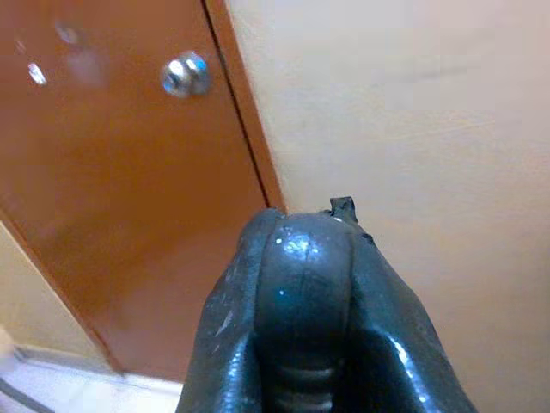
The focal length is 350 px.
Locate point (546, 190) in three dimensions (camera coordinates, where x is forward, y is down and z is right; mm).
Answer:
(429, -13, 336)

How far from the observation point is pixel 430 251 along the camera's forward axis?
535mm

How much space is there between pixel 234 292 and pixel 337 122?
1.439ft

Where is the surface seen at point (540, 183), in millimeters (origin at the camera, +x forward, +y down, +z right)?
(427, -22, 327)

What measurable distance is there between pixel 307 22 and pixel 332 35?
0.034 m

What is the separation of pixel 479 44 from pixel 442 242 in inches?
10.85

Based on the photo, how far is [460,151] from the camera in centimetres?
43.9

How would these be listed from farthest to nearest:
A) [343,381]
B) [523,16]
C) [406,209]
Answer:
[406,209] > [523,16] > [343,381]

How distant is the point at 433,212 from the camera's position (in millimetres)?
498

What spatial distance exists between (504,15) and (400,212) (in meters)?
0.268

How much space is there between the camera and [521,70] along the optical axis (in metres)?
0.367

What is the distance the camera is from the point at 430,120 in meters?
0.431

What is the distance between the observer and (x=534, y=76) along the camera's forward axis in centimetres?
36.6

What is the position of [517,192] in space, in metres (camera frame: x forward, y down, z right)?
(0.441, -0.011, 0.310)

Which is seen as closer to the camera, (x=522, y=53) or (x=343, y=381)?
(x=343, y=381)

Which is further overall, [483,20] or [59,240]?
[59,240]

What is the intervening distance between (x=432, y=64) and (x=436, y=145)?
102 millimetres

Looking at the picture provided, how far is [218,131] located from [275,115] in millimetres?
104

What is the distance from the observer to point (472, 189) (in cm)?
46.1

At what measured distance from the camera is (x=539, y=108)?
38.2 cm

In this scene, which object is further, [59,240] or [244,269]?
[59,240]

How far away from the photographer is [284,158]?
540 millimetres

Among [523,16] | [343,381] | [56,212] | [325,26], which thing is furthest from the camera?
[56,212]
